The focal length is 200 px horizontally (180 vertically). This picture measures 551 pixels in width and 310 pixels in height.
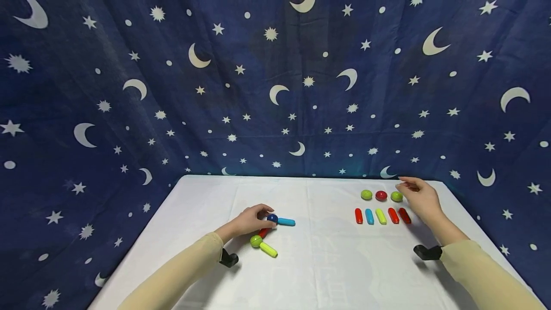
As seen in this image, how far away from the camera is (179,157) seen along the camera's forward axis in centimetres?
78.8

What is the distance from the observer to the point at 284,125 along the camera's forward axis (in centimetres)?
67.7

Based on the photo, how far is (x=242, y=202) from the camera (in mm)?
707

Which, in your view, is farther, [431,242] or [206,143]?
[206,143]

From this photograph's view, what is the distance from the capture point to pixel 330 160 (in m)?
0.771

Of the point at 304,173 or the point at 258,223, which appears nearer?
the point at 258,223

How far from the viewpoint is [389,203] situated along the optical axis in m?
0.653

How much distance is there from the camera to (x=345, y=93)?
617mm

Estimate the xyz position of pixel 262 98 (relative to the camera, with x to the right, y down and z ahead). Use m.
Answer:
(-0.036, -0.196, 0.626)

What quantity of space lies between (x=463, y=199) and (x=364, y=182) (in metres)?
0.298

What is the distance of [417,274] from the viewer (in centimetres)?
48.7

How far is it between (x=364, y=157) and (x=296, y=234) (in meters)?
0.404

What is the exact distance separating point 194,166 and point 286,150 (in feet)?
1.278

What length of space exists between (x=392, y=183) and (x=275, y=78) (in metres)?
0.583

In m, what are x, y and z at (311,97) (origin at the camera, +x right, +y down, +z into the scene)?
(0.120, -0.204, 0.632)

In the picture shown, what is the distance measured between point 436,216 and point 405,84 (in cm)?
40.2

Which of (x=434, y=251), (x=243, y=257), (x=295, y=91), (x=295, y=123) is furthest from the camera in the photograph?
(x=295, y=123)

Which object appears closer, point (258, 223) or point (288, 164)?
point (258, 223)

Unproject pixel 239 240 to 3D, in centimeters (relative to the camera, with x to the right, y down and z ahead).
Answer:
(-9.8, 27.1, 57.8)

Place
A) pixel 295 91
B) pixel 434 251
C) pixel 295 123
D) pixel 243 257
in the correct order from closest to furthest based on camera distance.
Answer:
pixel 434 251 → pixel 243 257 → pixel 295 91 → pixel 295 123

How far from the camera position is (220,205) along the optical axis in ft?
2.303

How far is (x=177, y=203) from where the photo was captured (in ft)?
2.406

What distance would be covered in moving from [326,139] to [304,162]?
0.131 m
